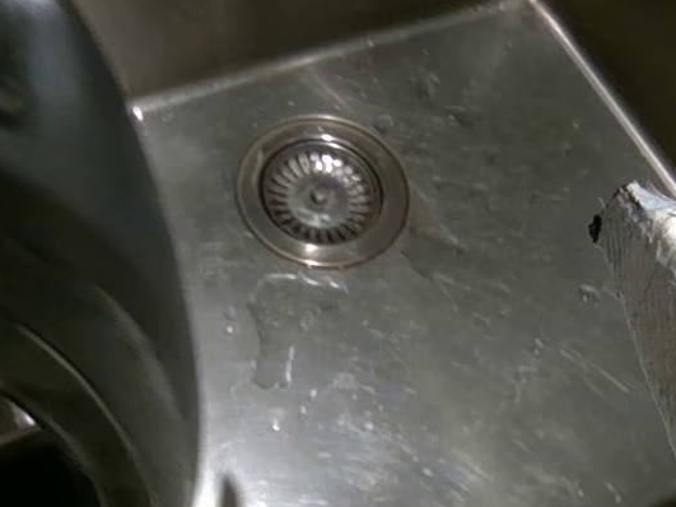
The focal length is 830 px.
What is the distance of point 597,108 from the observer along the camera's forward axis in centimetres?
61.1

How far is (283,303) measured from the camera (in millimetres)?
519

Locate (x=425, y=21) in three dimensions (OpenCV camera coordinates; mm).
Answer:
(59, -164, 601)

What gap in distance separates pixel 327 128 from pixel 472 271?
137mm

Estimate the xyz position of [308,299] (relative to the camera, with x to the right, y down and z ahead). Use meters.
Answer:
(-0.020, 0.029, 0.524)

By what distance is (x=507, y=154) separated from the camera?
1.958 ft

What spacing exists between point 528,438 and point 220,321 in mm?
197

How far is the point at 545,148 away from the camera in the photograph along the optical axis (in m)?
0.60

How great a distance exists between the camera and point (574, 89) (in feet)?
2.02

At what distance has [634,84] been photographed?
584mm

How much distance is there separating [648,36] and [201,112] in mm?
291

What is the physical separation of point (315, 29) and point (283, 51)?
25mm

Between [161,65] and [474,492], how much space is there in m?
0.32

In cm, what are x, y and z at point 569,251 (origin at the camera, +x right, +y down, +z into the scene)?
(15.0, -0.1, 57.6)

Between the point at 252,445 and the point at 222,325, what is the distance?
7.5 cm

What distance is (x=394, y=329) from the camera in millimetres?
529

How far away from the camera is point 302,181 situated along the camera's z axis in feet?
1.83

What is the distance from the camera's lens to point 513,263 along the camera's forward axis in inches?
22.45
